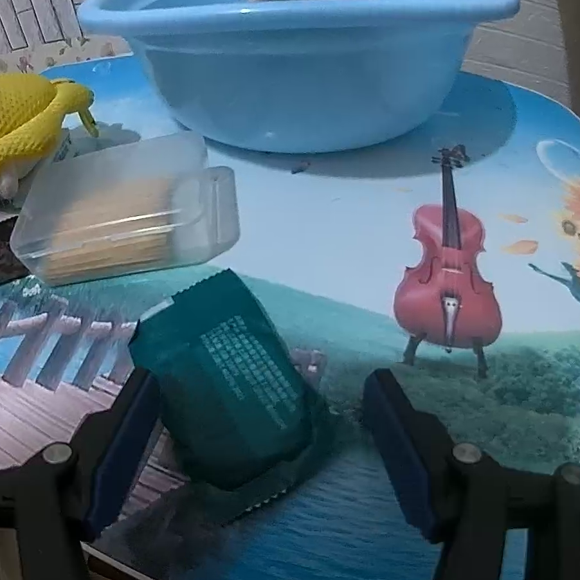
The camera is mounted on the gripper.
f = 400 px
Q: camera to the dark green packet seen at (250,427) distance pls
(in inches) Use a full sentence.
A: The range from the camera to the dark green packet seen at (250,427) is 4.6 inches.
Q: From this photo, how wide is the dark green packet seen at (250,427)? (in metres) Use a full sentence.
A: The real-world width of the dark green packet seen at (250,427) is close to 0.047 metres.
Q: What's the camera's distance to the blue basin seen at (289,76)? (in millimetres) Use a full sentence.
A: The blue basin seen at (289,76) lies at roughly 146 millimetres from the camera.
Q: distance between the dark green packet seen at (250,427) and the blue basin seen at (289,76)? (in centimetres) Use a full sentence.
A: A straight line from the dark green packet seen at (250,427) to the blue basin seen at (289,76) would be 13.2 centimetres long.
